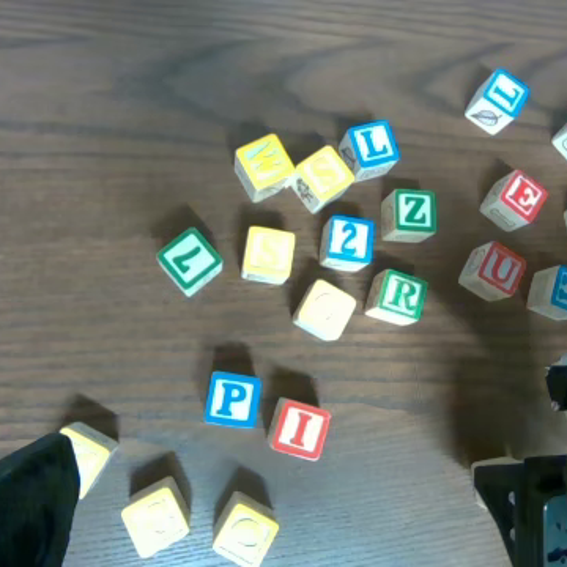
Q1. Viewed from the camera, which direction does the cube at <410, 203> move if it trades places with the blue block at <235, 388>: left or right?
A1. left

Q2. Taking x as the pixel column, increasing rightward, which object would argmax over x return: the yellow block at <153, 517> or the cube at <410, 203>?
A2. the cube

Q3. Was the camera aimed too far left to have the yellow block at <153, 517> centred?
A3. no

